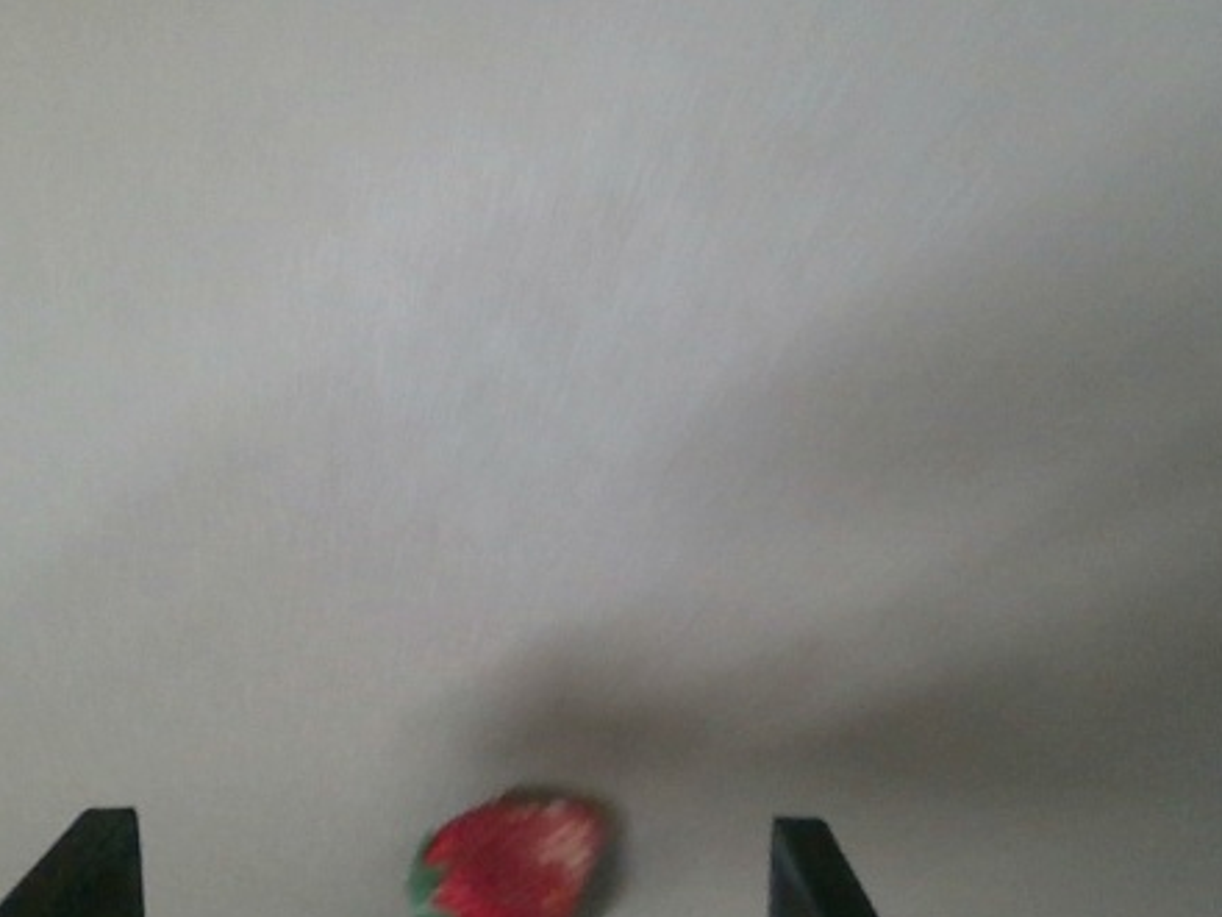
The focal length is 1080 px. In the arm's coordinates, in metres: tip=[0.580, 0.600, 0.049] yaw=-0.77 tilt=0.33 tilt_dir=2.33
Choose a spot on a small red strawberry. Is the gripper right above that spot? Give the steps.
Small red strawberry: at (506, 879)
Going straight down, the gripper lands at: (565, 720)
Error right in the image: about -0.005 m
Error up in the image: about -0.025 m
Image right, in the arm's axes = (cos(yaw), sin(yaw)) = (cos(-0.77), sin(-0.77)) = (0.718, -0.696)
Image up, in the arm's axes = (-sin(yaw), cos(yaw)) = (0.696, 0.718)
Move = error right * image right + error up * image up = -0.005 * (0.718, -0.696) + (-0.025) * (0.696, 0.718) = (-0.021, -0.014) m
Goal = tip + move = (0.580, 0.600) + (-0.021, -0.014) = (0.559, 0.586) m
Distance to move = sqrt((-0.021)^2 + (-0.014)^2) = 0.025 m
Lined up (within 0.02 m)? 0.025 >= 0.02, so no
